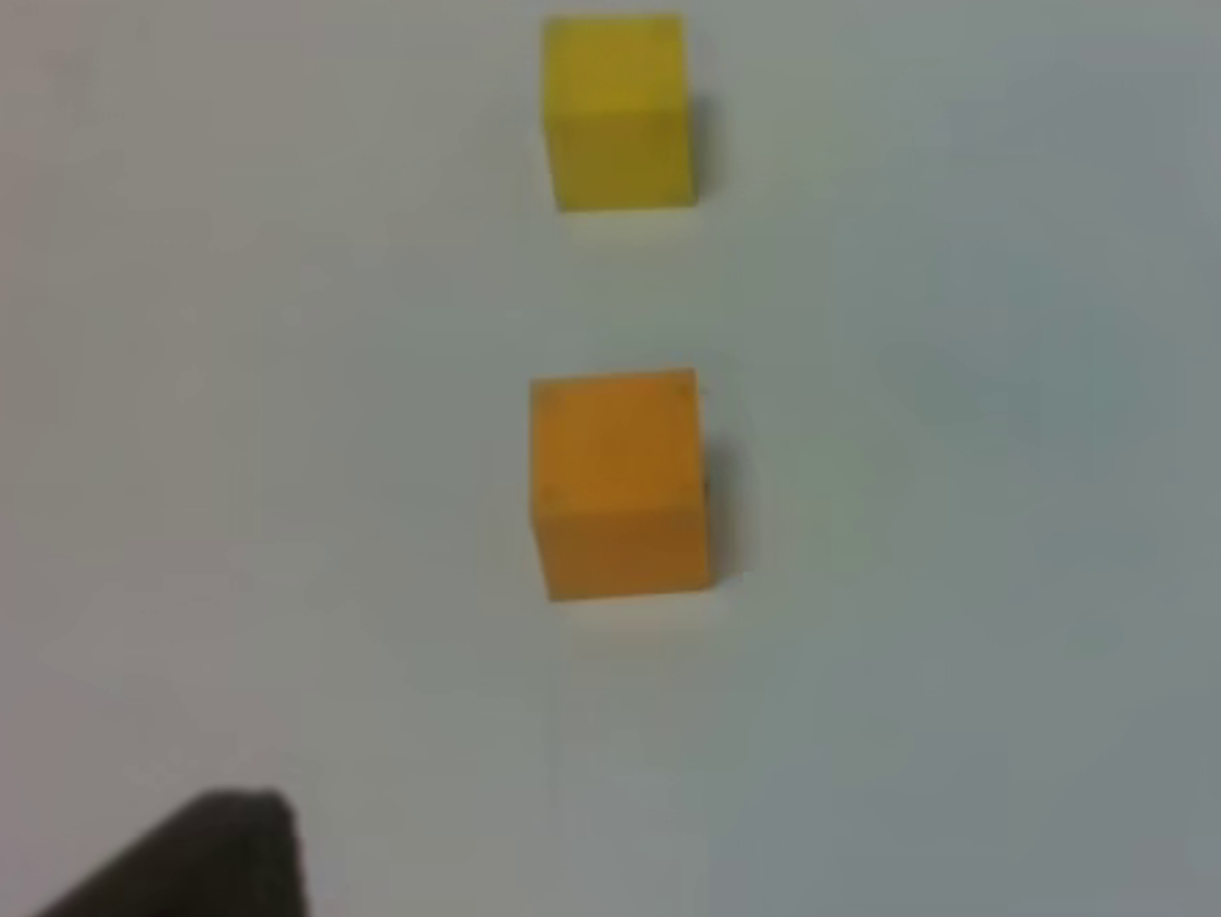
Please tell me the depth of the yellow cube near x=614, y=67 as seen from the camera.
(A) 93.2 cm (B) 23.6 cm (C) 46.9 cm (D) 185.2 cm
C
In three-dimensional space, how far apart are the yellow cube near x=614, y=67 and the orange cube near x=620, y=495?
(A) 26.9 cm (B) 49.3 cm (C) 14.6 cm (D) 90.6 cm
C
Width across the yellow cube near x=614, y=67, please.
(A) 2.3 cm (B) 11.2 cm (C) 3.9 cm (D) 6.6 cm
C
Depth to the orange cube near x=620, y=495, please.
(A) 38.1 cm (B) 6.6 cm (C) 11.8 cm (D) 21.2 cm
A
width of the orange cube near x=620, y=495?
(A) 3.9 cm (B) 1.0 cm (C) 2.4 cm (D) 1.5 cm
A
